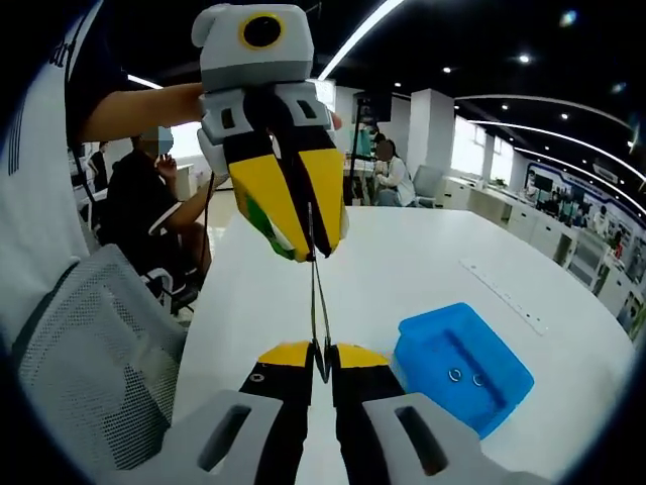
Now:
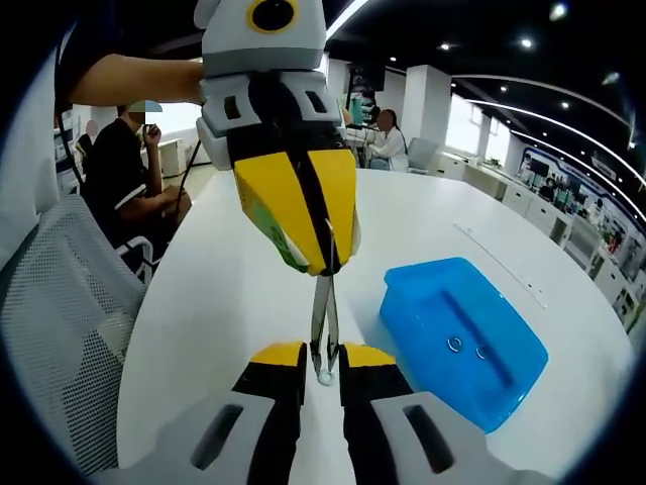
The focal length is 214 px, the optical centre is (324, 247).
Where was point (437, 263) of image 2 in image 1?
[442, 310]
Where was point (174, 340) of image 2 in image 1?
[221, 379]
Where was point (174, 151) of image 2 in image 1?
[185, 176]
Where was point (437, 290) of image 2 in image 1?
[442, 331]
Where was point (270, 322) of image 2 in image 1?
hidden
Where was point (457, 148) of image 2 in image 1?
[463, 170]
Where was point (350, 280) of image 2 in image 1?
[369, 325]
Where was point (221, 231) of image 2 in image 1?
[250, 278]
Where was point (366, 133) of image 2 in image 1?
[375, 164]
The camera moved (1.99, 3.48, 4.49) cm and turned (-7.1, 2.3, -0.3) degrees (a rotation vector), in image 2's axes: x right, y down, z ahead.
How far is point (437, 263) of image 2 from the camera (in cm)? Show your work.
In image 1: (442, 310)
Lens distortion: too large to triangulate
Depth by eye ~ 20.6 cm
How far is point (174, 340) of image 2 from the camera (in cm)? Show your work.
In image 1: (221, 379)
Lens distortion: too large to triangulate
Depth by eye ~ 15.1 cm
